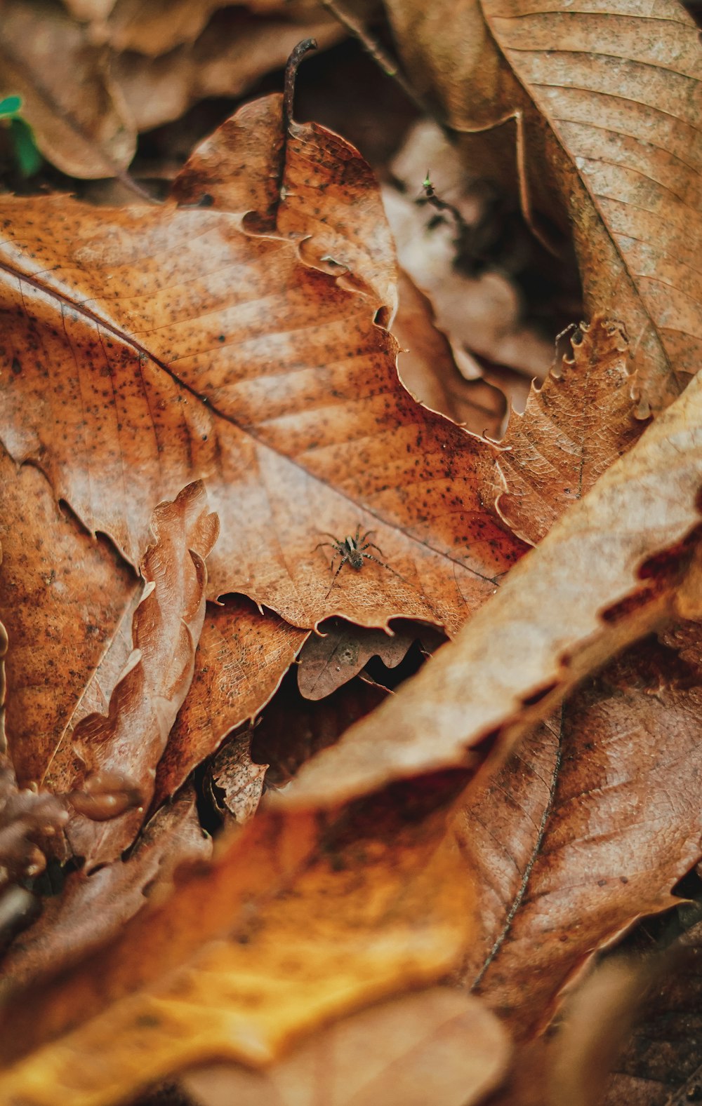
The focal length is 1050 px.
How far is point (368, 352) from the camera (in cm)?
19.8
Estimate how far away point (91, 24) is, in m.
0.234
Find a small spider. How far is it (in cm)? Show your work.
Position in the image: (353, 552)
Opposite edges: (314, 546), (403, 576)
Apparent size = √((403 − 314)² + (576 − 546)²) = 94 px
True size ≈ 1.7 cm
Distance from the camera = focal length × true size ÷ apparent size = 1050 × 1.7 ÷ 94 = 19.0 cm
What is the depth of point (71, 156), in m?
0.238
